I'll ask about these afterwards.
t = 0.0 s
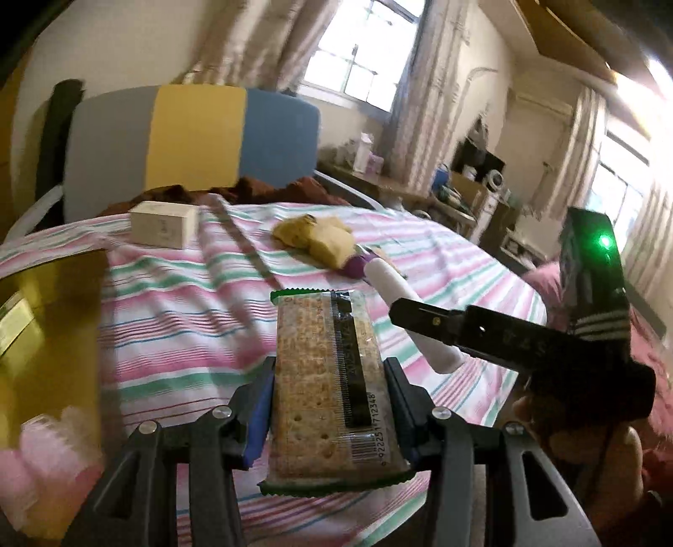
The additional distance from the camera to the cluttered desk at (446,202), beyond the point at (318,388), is 1.65 m.
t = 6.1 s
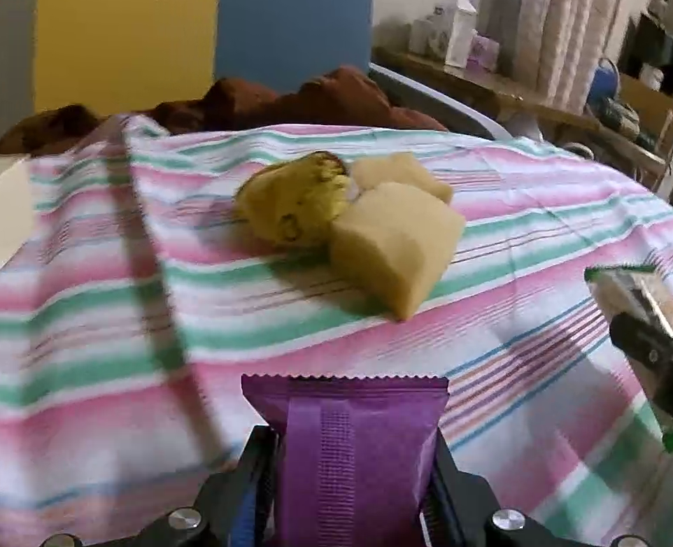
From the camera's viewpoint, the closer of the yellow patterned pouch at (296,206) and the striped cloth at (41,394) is the striped cloth.
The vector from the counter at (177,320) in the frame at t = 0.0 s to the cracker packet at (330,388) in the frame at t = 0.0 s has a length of 0.18 m.
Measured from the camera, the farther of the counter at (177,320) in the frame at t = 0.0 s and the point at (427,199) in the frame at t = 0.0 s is the point at (427,199) in the frame at t = 0.0 s.
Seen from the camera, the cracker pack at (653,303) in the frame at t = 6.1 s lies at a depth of 0.18 m.
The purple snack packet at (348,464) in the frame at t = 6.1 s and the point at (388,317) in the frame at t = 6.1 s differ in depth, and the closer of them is the purple snack packet at (348,464) in the frame at t = 6.1 s.
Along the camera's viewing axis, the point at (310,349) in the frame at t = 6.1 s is 0.18 m out.
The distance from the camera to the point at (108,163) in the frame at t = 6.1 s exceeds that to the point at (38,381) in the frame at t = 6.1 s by 0.16 m.
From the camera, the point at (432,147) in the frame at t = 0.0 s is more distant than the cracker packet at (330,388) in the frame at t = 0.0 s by 1.43 m.
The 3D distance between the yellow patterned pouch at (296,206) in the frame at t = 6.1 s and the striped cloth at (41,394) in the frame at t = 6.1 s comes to 0.15 m.
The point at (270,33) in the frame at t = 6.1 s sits 0.81 m from the camera.
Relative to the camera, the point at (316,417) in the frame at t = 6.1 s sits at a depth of 0.09 m.
